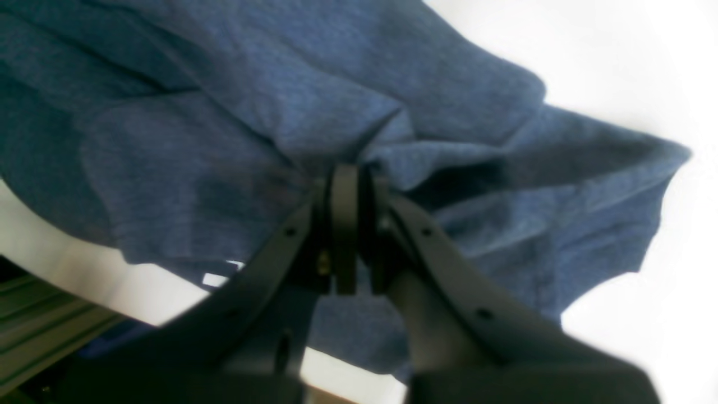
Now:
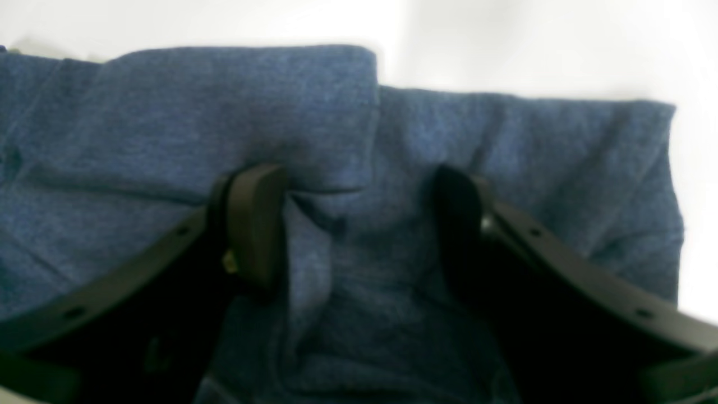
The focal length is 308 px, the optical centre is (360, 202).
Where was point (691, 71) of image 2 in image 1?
out of view
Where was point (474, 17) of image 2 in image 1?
out of view
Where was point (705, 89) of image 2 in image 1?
out of view
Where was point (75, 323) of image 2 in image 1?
on the gripper
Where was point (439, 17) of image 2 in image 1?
out of view
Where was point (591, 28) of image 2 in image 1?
out of view
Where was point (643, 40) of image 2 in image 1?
out of view
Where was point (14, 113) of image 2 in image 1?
out of view
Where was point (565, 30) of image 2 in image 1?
out of view
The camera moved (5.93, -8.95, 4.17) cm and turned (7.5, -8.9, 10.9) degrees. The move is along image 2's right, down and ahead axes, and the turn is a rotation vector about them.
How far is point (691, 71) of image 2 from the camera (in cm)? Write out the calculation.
In image 1: out of view, so can't triangulate
Estimated depth ≈ 11.2 cm
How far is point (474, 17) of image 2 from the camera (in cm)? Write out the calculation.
In image 1: out of view, so can't triangulate
Estimated depth ≈ 12.6 cm
